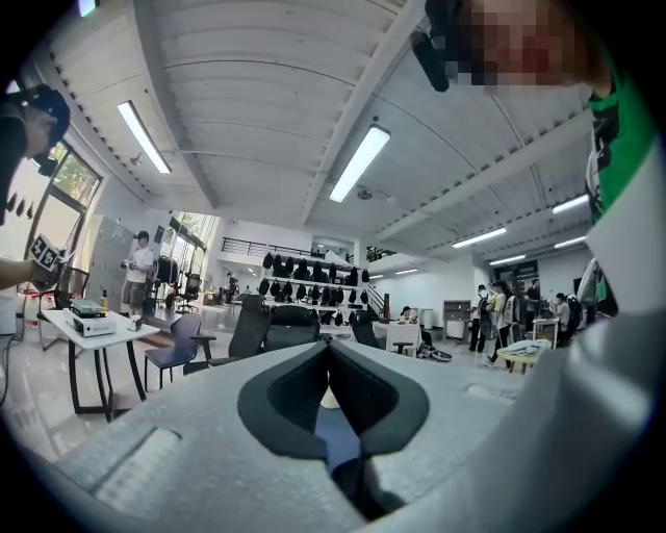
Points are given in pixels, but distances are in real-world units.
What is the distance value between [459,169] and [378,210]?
1.603m

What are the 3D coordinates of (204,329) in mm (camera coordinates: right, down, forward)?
(-2887, 1506, 2902)

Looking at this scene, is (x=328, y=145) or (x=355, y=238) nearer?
(x=328, y=145)

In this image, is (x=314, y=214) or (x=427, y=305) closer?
(x=314, y=214)

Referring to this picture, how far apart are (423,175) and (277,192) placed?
7.854ft

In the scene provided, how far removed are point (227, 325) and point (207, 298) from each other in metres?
2.844

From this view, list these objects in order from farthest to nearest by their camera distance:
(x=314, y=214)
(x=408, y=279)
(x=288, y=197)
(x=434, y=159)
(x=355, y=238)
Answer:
(x=408, y=279) > (x=355, y=238) > (x=314, y=214) > (x=288, y=197) > (x=434, y=159)

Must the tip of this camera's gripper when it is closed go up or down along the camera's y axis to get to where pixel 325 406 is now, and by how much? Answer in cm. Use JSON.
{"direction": "down", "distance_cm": 45.6}

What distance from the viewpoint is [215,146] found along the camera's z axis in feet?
5.053

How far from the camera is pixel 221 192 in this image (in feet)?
8.332

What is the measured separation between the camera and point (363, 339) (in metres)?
1.662

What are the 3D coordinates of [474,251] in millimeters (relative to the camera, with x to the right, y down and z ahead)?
(4621, -410, 4015)

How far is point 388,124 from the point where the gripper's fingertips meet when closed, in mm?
2020

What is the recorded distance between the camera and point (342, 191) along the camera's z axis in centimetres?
194.3

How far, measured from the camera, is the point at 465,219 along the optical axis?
2.714m

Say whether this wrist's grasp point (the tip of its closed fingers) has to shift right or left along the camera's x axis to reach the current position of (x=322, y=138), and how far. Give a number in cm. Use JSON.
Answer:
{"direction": "left", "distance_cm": 10.2}

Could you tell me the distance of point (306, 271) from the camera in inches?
110.08

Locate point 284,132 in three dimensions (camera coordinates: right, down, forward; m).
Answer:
(-0.525, -1.521, 1.470)

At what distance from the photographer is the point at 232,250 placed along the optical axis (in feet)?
15.810

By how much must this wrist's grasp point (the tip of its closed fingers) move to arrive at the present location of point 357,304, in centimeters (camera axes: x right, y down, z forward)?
(54.2, 76.1, 297.4)

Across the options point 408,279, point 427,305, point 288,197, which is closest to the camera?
point 288,197

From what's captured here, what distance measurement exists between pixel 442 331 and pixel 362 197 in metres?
5.338

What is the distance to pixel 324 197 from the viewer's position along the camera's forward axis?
8.874ft

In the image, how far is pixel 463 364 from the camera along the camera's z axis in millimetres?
2429

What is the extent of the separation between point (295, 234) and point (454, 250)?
5204 millimetres

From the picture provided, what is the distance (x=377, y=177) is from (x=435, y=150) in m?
0.879

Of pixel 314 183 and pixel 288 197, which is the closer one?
pixel 314 183
